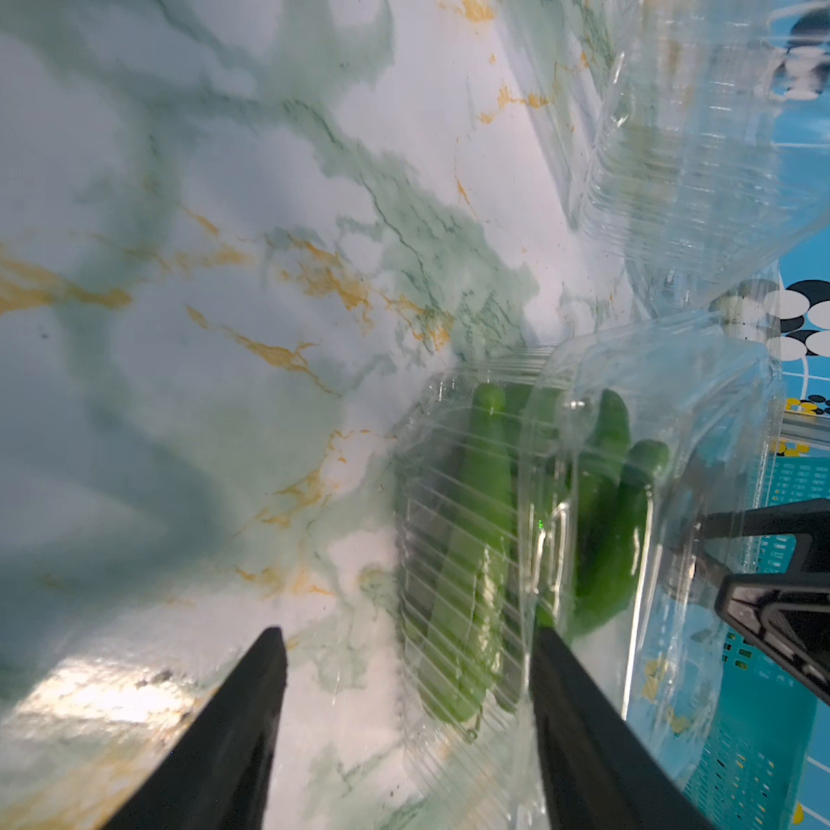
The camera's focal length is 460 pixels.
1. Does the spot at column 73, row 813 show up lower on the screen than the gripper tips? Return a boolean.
True.
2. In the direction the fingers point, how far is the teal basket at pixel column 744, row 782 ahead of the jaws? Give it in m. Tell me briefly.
0.129 m forward.
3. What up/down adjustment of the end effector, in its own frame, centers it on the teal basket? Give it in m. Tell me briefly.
A correction of 0.328 m down.
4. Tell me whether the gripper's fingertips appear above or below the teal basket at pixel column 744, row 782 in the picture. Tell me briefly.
The gripper's fingertips appear above the teal basket at pixel column 744, row 782 in the picture.
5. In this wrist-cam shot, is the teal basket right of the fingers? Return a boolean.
True
